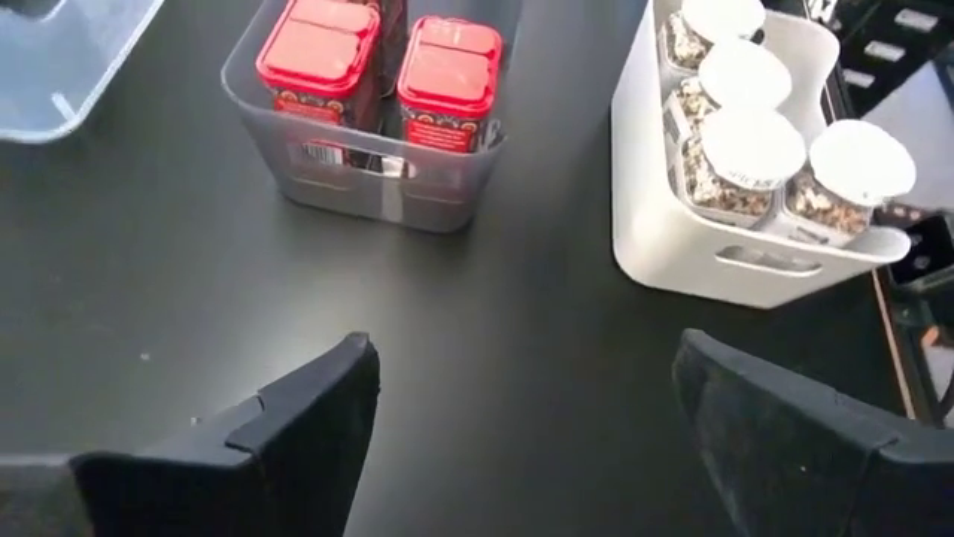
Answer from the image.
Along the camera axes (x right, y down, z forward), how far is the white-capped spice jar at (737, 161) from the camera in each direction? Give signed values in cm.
(11.8, -5.2, 22.1)
